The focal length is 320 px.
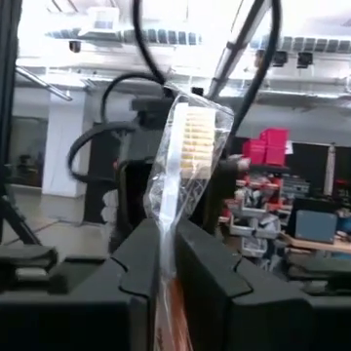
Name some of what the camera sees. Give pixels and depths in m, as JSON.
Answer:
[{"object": "wrapped toothbrush", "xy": [183, 160], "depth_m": 0.114}]

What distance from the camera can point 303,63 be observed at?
434.6 centimetres

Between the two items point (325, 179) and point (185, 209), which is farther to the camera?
point (325, 179)

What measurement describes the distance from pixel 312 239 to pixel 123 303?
7.348ft

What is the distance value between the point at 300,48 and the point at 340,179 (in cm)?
177.8

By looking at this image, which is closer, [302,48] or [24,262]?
[24,262]

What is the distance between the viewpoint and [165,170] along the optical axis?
0.112 meters

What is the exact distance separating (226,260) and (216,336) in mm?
16

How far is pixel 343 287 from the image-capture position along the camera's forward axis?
0.150 m

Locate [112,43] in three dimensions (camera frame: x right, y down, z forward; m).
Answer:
(-0.832, -1.733, 4.045)

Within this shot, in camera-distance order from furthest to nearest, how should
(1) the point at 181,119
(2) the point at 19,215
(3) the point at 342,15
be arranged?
(3) the point at 342,15
(2) the point at 19,215
(1) the point at 181,119

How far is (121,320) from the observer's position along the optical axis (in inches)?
1.34

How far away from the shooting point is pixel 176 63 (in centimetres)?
423.0

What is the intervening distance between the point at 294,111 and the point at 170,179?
16.672ft

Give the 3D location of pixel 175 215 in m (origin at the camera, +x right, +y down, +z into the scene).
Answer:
(0.000, 0.014, 0.107)

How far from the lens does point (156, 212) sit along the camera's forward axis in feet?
0.350

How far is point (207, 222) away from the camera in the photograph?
0.169m

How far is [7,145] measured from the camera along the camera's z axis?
21.51 inches
